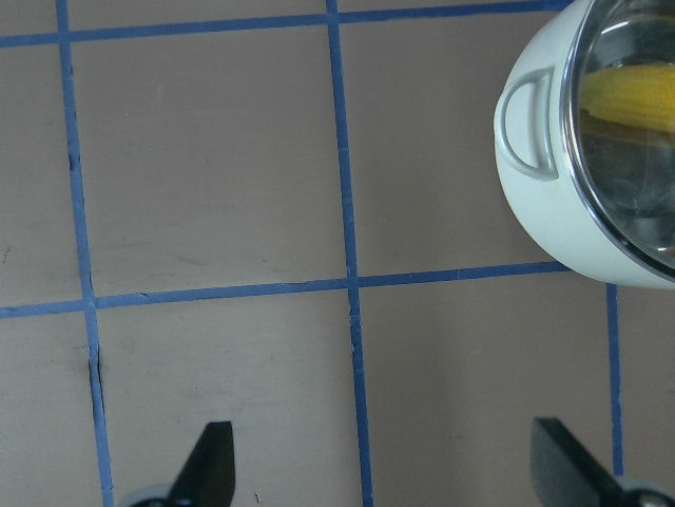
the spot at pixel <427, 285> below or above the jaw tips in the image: above
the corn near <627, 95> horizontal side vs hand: right
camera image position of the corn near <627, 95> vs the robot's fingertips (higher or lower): higher
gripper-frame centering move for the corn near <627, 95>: right: 7.8 in, up: 6.0 in
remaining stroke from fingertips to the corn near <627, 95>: 8.4 in
